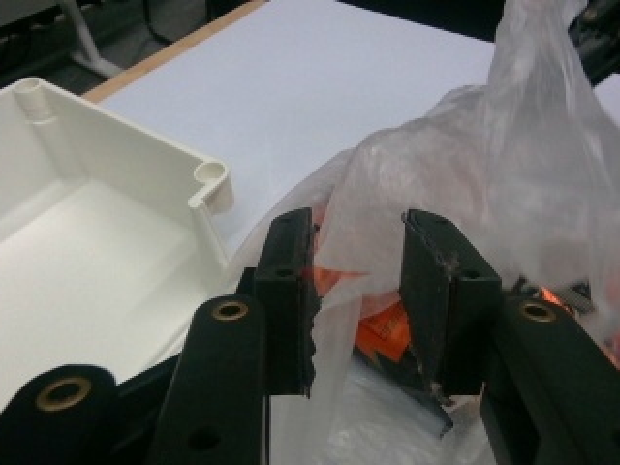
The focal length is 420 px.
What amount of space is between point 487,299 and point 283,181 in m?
0.278

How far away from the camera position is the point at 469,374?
80 millimetres

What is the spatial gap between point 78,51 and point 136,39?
0.242 meters

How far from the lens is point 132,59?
5.679 ft

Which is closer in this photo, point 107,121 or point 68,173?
point 107,121

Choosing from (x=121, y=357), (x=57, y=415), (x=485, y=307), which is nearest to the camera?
(x=57, y=415)

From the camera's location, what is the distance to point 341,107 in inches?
16.02

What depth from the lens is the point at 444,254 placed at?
8.5cm

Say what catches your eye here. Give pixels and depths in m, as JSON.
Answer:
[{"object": "smooth white box-shaped plastic tub", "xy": [35, 194], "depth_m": 0.329}]

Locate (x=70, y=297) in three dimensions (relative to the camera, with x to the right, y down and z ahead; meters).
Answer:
(-0.157, 0.043, 0.278)

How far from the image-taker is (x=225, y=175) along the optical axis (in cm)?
23.2

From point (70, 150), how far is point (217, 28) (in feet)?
1.032

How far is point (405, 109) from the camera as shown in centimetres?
40.1

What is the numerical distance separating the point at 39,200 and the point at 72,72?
5.347 ft

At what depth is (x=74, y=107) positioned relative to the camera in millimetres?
290

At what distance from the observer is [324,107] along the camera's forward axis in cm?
40.8

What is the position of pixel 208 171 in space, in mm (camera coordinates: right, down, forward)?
(-57, -34, 237)

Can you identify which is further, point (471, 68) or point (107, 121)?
point (471, 68)
